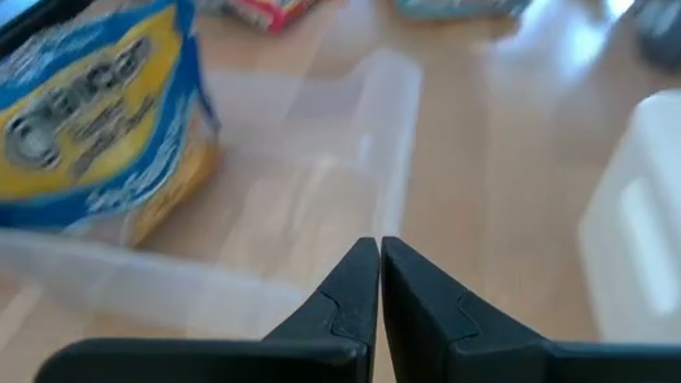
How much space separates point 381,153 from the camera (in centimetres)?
28.4

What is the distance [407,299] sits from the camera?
77 mm

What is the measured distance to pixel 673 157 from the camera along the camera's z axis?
0.669ft

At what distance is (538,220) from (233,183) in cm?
18.8

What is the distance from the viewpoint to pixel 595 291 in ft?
0.710

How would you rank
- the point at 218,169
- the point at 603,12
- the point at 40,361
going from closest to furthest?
the point at 40,361
the point at 218,169
the point at 603,12

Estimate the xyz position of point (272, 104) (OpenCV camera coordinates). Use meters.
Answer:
(-0.051, -0.065, 0.312)

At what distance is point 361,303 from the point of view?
2.75 inches

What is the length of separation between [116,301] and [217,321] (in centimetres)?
5.2

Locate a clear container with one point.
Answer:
(346,136)

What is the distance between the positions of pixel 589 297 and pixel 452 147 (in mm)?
121

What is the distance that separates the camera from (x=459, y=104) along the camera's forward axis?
31.4cm

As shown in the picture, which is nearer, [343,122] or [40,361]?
[40,361]

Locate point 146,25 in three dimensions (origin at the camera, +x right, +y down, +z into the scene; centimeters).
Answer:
(-9.2, -7.9, 19.6)

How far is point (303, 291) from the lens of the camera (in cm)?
22.3

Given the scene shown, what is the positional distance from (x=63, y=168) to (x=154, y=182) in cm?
4.4

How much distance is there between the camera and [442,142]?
0.291 metres

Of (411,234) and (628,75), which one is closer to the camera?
(411,234)
